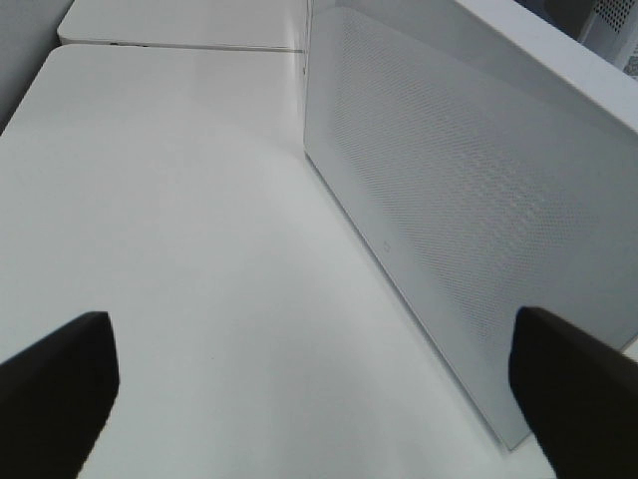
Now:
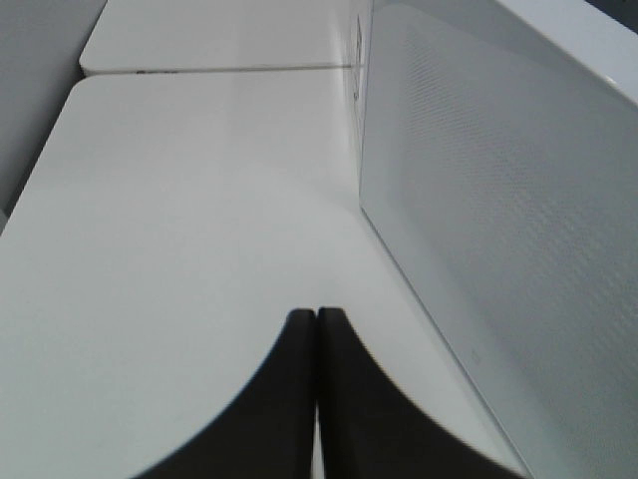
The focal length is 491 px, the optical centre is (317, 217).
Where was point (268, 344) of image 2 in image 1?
[223, 247]
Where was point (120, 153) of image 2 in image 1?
[94, 104]
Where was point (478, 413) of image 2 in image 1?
[388, 295]
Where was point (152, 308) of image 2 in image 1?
[122, 220]
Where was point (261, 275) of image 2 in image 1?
[218, 199]
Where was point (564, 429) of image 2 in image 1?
[442, 270]
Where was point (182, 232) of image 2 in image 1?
[150, 165]
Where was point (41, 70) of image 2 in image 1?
[24, 34]
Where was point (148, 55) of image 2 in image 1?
[121, 31]
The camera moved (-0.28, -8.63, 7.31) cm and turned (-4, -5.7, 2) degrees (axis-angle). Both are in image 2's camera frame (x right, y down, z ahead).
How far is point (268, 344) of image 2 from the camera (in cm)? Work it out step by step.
In image 1: (223, 247)
Lens distortion: small
Without the rotation = (223, 247) rotated by (4, 5.7, -2) degrees = (273, 215)
Parallax in y = 215 - 344 = -129 px
Pixels from centre = 215 - 217 = -2 px
Depth = (focal length * move down - pixels from centre * move ahead) / parallax = (491 * (-8.63) - (-2) * 7.31) / (-129) = (-4237.33 - (-14.62)) / (-129) = -4222.71 / (-129) = 32.7 cm
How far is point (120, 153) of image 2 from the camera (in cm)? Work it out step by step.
In image 1: (94, 104)
Lens distortion: small
Without the rotation = (94, 104) rotated by (4, 5.7, -2) degrees = (143, 79)
Parallax in y = 79 - 153 = -74 px
Pixels from centre = 79 - 217 = -138 px
Depth = (focal length * move down - pixels from centre * move ahead) / parallax = (491 * (-8.63) - (-138) * 7.31) / (-74) = (-4237.33 - (-1008.78)) / (-74) = -3228.55 / (-74) = 43.6 cm
